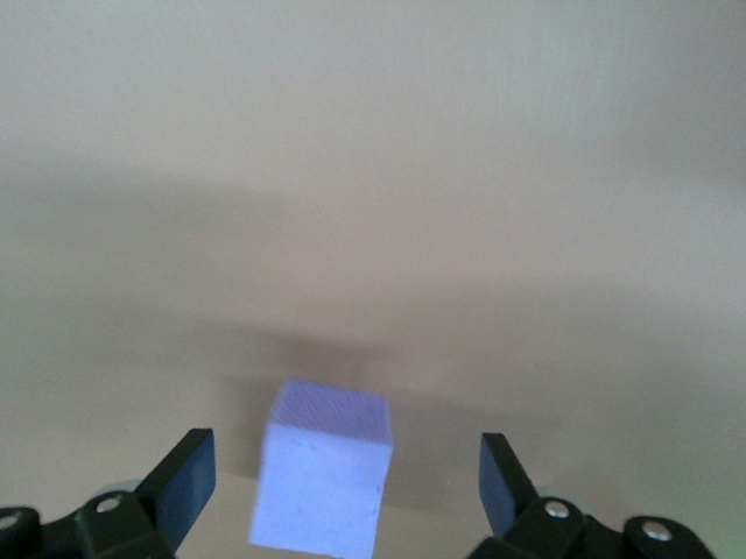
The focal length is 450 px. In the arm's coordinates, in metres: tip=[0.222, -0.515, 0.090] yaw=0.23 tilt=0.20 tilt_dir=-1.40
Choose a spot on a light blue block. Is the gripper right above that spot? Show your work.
Light blue block: pixel (328, 448)
Going straight down, the gripper lands at: (360, 344)
Offset right in the picture ≈ -0.010 m
Offset up in the picture ≈ -0.012 m
Picture right, in the arm's axes = (cos(yaw), sin(yaw)) = (cos(0.23), sin(0.23)) = (0.974, 0.228)
Picture up, in the arm's axes = (-sin(yaw), cos(yaw)) = (-0.228, 0.974)
Move = offset right × picture right + offset up × picture up = -0.010 × (0.974, 0.228) + (-0.012) × (-0.228, 0.974) = (-0.007, -0.014) m
New position = tip + move = (0.222, -0.515) + (-0.007, -0.014) = (0.215, -0.529) m
Distance to move = √((-0.007)² + (-0.014)²) = 0.016 m
Lined up (within 0.02 m)? 0.016 < 0.02, so yes
